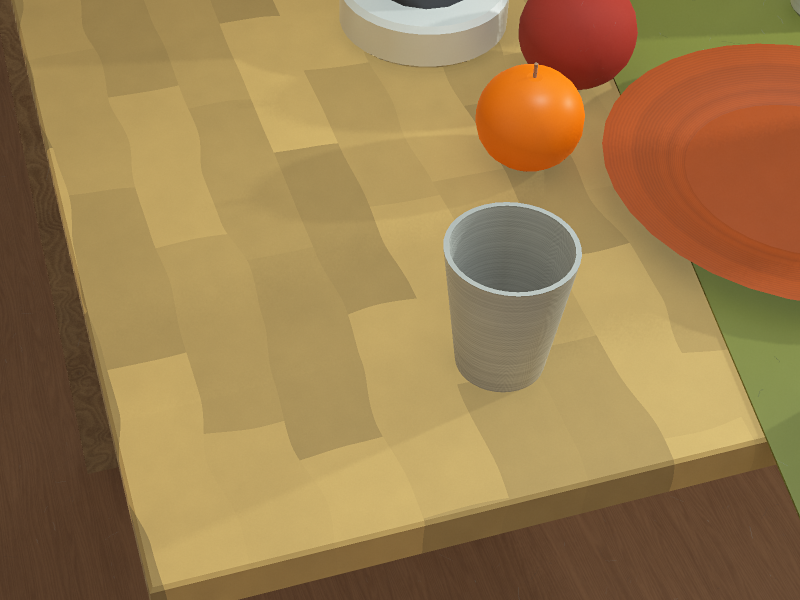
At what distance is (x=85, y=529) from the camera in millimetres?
1841

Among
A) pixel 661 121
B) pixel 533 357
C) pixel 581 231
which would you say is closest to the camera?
pixel 533 357

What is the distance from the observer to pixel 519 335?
76.6cm

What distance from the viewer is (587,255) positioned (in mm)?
891

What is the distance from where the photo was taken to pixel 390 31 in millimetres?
1006

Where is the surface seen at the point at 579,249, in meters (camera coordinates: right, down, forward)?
(0.096, -0.027, 0.765)

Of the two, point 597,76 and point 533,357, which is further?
point 597,76

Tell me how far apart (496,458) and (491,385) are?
0.158 ft

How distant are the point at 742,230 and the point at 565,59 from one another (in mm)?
169

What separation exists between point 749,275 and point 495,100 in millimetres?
194

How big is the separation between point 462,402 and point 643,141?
25.5 cm

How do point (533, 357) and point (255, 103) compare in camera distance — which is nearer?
point (533, 357)

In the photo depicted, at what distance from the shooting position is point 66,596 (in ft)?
5.804

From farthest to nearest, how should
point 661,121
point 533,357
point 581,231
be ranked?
1. point 661,121
2. point 581,231
3. point 533,357

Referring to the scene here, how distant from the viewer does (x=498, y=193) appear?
0.930 m

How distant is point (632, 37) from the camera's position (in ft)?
3.200

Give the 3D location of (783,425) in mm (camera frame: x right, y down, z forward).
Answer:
(213, 70, 794)

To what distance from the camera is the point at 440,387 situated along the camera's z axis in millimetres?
809

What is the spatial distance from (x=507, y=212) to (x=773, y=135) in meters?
0.273

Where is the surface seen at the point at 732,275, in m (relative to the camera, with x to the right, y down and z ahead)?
(0.199, -0.015, 0.856)

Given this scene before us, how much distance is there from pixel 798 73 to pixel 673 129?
0.116m

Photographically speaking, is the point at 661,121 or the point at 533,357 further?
the point at 661,121

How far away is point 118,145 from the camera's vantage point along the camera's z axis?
95.4 centimetres
